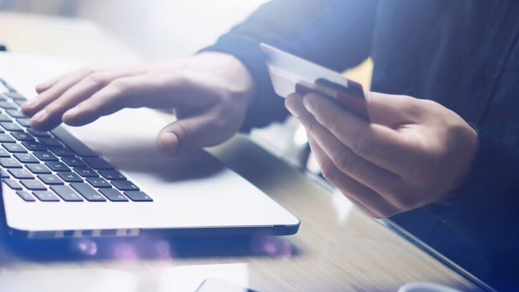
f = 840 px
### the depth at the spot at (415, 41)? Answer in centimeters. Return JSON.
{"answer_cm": 88.9}

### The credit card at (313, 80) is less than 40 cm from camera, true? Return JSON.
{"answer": false}

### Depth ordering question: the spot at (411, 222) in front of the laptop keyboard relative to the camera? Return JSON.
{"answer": false}

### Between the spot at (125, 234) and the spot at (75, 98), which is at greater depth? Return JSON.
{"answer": "spot at (75, 98)"}

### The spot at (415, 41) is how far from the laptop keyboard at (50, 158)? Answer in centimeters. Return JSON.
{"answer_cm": 43.4}

